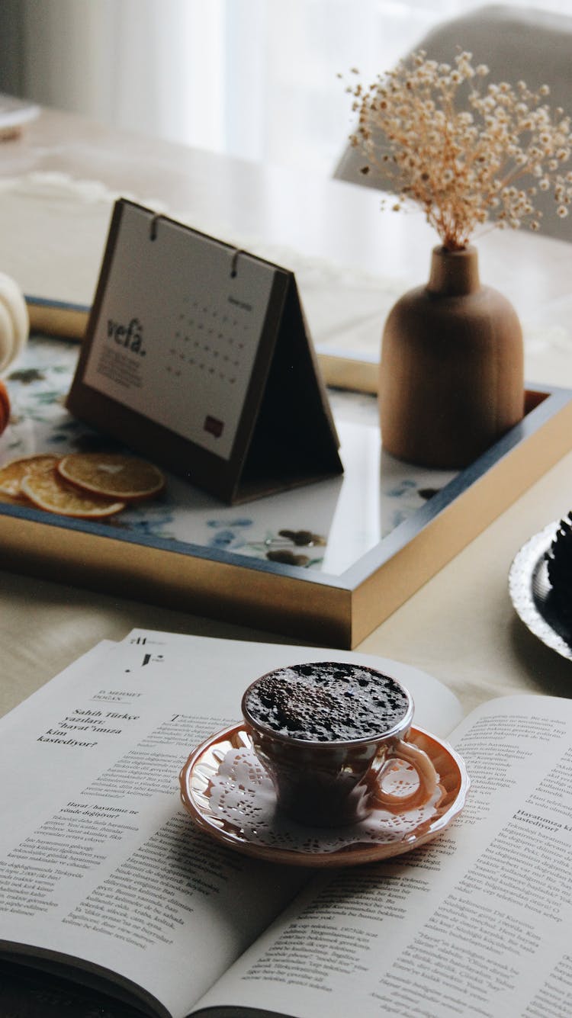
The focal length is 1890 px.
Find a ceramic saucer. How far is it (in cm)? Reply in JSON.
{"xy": [280, 838], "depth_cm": 76.3}
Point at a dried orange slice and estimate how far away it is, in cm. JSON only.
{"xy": [112, 474], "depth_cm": 109.7}
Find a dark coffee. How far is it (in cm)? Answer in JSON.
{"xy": [326, 702], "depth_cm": 76.8}
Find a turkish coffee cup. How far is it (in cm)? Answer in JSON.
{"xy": [335, 741], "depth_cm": 74.6}
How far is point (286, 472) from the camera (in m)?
1.093
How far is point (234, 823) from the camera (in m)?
0.770
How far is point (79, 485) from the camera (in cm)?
107.0
